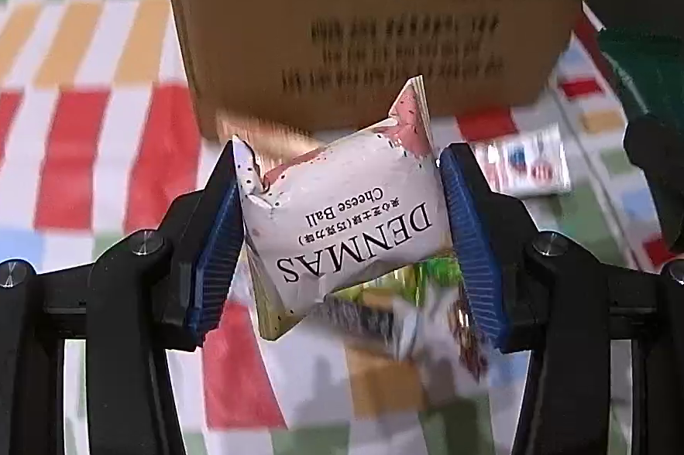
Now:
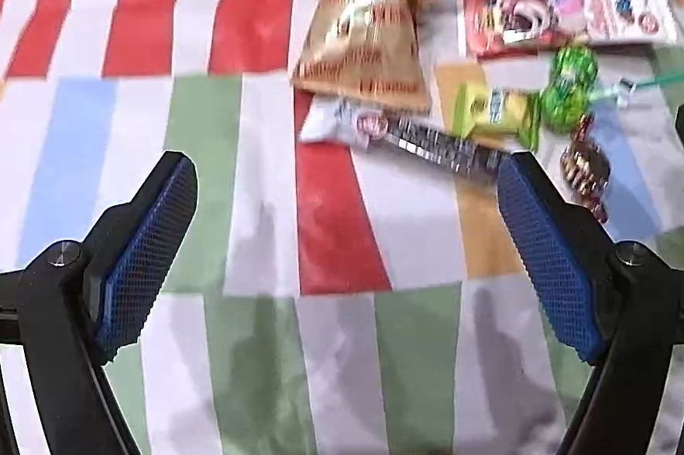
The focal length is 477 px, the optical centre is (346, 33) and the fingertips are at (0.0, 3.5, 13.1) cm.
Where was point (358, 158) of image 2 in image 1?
[255, 317]
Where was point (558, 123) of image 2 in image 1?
[443, 278]
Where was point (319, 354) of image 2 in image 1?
out of view
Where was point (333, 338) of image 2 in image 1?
out of view
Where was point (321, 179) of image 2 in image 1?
[223, 333]
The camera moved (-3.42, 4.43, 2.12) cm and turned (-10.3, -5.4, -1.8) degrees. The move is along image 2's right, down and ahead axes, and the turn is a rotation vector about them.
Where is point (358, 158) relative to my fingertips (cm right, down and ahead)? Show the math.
In image 1: (255, 317)
Lens distortion: too large to triangulate
Depth: about 21.0 cm
Right of the camera = (x - centre x) * depth / focal length = (358 - 346) * 21.0 / 477 = 0.5 cm
Down from the camera = (y - centre y) * depth / focal length = (158 - 33) * 21.0 / 477 = 5.5 cm
From the fingertips = (right, down, depth) - fingertips = (0.5, 5.5, 21.0) - (0.0, 3.5, 13.1) = (0.5, 2.0, 7.9) cm
Between the fingers? no
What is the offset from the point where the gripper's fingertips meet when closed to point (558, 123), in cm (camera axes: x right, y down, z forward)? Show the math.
In image 1: (443, 278)
Lens distortion: too large to triangulate
Depth: about 20.8 cm
Right of the camera: about 10.1 cm
Down from the camera: about 4.3 cm
From the fingertips = (right, down, depth) - fingertips = (10.1, 4.3, 20.8) - (0.0, 3.5, 13.1) = (10.1, 0.8, 7.7) cm
Between the fingers? no
